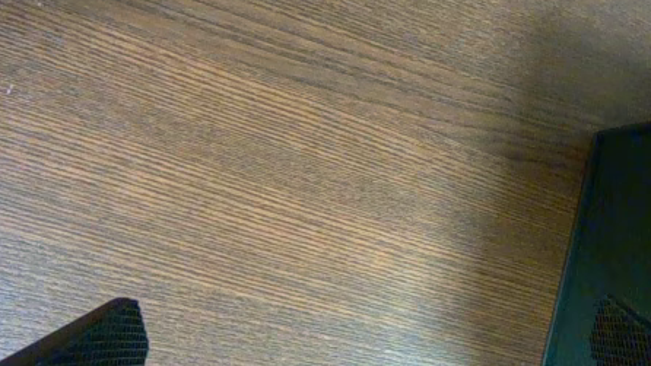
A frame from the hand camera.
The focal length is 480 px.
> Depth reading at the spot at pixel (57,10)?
20.9 centimeters
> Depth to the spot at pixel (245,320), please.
22.0 centimeters
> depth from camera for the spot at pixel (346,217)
22.8 centimeters
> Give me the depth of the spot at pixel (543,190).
24.6 centimeters
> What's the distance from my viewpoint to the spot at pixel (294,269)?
22.4 centimeters
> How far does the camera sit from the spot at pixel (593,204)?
24.0 centimeters
